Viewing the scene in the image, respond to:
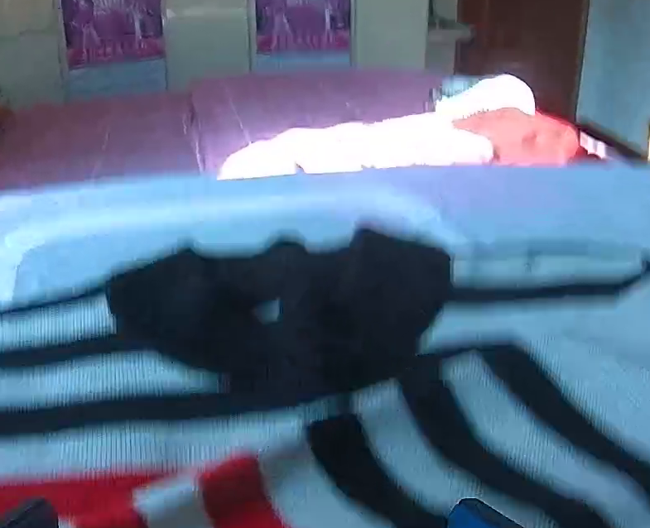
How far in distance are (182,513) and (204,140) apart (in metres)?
1.25

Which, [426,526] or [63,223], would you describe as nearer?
[426,526]

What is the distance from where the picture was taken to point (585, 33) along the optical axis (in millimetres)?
3068

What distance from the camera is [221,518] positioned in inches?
5.91

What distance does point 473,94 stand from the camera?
4.809 feet

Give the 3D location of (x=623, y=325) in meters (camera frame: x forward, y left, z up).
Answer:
(0.234, -0.124, -0.021)

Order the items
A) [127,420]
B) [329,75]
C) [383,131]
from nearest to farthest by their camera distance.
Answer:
[127,420]
[383,131]
[329,75]

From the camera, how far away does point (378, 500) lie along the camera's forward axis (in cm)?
16.3

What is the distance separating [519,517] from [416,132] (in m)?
1.17

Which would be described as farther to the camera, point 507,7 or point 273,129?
point 507,7

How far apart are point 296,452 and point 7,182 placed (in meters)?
1.27

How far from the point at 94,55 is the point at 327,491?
237.2cm

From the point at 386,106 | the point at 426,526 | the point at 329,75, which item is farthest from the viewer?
the point at 329,75

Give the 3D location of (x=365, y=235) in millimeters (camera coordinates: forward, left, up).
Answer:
(302, -20, 14)

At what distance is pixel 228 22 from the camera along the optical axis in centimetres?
226.6

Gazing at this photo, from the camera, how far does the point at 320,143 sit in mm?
1193

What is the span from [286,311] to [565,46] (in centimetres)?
335.4

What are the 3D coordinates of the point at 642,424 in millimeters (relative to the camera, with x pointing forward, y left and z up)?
(188, -111, -50)

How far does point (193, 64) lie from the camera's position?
2307 mm

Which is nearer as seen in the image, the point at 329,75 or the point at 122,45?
the point at 329,75

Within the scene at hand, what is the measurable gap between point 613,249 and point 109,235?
274mm

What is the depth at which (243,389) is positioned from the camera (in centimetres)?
21.0

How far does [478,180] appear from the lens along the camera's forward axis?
0.40m
